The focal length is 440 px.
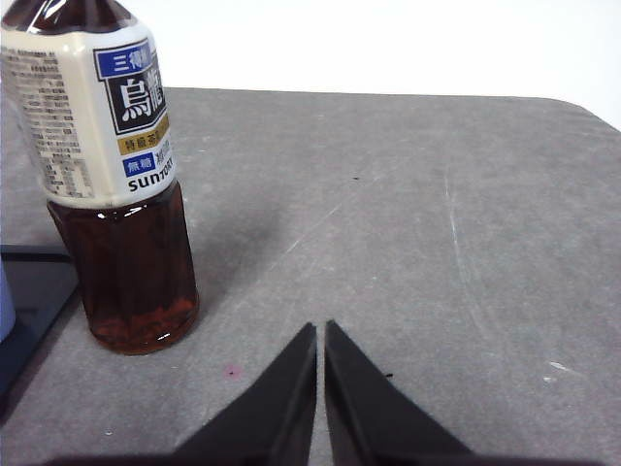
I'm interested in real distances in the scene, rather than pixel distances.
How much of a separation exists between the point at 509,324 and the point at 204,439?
25.9 centimetres

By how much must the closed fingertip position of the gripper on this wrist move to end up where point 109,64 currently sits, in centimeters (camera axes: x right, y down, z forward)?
(-8.2, -9.5, 4.8)

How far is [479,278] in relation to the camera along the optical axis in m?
0.322

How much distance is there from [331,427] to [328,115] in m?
0.529

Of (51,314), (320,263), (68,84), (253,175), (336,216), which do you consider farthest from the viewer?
(253,175)

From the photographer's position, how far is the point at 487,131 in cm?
57.0

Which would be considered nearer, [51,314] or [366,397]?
[366,397]

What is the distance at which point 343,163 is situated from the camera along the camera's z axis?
47.1 cm

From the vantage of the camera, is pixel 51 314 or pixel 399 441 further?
pixel 51 314

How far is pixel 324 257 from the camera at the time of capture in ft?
1.095

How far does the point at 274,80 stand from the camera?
660 millimetres

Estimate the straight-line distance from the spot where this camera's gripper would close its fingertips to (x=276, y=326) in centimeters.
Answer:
15.7

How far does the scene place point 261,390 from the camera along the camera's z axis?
8.4 cm

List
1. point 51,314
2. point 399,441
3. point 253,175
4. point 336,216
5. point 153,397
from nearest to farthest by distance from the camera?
point 399,441, point 153,397, point 51,314, point 336,216, point 253,175

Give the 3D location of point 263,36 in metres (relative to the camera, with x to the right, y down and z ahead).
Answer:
(-0.078, -0.278, 0.626)

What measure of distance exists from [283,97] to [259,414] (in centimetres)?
61.5

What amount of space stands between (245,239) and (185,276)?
102 mm

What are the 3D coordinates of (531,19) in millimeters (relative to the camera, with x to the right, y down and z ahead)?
(302, -300, 623)

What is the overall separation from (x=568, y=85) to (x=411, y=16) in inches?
10.57

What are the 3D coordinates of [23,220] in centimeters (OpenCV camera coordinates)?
(-23.9, -0.9, 35.7)

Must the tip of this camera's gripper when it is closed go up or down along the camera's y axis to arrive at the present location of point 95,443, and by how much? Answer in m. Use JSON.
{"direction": "down", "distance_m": 0.071}

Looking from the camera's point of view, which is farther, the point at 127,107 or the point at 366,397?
the point at 127,107

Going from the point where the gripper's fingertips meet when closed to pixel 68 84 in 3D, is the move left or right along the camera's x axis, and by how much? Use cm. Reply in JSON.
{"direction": "left", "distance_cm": 9.6}

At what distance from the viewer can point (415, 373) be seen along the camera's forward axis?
0.250 meters

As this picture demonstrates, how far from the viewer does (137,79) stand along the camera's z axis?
18.1 centimetres

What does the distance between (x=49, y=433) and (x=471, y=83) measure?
66.9 cm

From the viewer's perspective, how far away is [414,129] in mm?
565
